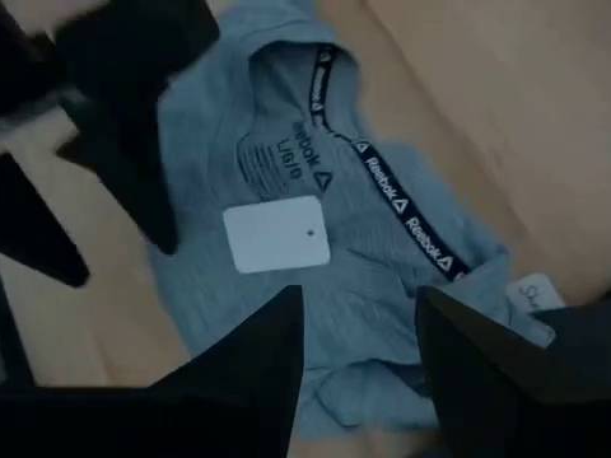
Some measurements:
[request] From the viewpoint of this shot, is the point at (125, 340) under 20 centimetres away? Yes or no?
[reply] No
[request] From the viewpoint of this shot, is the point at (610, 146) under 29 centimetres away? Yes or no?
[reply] Yes
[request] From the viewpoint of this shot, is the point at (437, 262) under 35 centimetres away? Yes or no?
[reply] Yes
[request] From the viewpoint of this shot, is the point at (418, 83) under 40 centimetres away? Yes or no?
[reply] Yes
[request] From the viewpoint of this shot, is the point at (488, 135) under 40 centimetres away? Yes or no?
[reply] Yes
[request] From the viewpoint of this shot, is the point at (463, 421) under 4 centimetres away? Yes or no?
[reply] No
